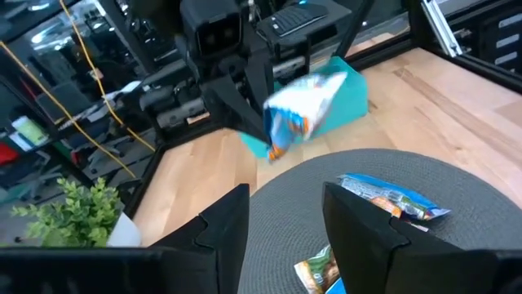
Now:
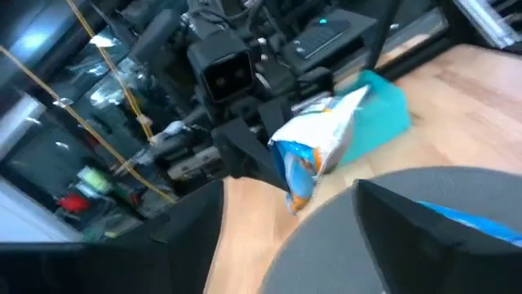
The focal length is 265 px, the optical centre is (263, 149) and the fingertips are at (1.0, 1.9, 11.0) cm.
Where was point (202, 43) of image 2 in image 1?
[196, 1]
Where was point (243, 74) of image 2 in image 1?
[232, 34]
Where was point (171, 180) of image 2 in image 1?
[159, 128]
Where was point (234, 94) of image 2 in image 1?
[221, 51]
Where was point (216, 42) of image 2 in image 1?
[209, 1]
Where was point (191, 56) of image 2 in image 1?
[184, 12]
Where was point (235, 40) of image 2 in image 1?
[227, 0]
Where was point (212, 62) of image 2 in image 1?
[206, 19]
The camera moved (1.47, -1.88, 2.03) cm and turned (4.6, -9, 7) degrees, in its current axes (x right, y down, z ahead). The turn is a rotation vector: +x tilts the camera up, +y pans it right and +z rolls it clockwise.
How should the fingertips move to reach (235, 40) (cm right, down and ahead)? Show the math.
In image 1: (227, 0)
Lens distortion: small
With the camera's turn undone = (227, 0) rotated by (-4.6, 9, -7) degrees = (254, 31)
Disparity in x = 254 - 235 = 19 px
Pixels from centre = 254 - 263 = -9 px
Depth = (focal length * move right - pixels from centre * move ahead) / disparity = (265 * 1.47 - (-9) * 2.03) / 19 = (389.55 - (-18.27)) / 19 = 407.82 / 19 = 21.5 cm
Right of the camera = (x - centre x) * depth / focal length = (235 - 263) * 21.5 / 265 = -2.3 cm
Down from the camera = (y - centre y) * depth / focal length = (40 - 149) * 21.5 / 265 = -8.8 cm
From the fingertips = (right, down, depth) - fingertips = (-2.3, -8.8, 21.5) - (1.0, 1.9, 11.0) = (-3.3, -10.7, 10.5) cm
Is that point where the fingertips would close? no
